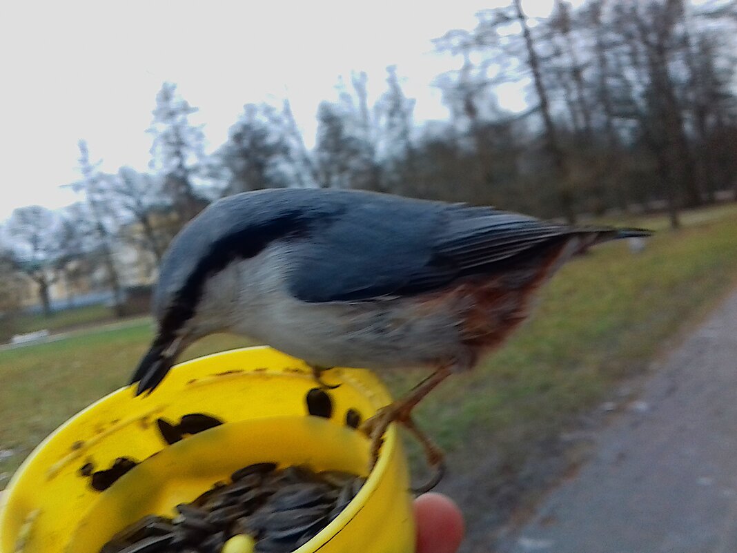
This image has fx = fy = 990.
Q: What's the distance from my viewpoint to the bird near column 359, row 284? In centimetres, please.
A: Roughly 21.9 centimetres.
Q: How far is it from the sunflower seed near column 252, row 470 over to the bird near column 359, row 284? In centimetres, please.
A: They're about 6.3 centimetres apart.
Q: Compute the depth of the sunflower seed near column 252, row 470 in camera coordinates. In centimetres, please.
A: Estimated at 25.1 centimetres.
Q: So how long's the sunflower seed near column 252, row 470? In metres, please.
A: Looks like 0.012 metres.
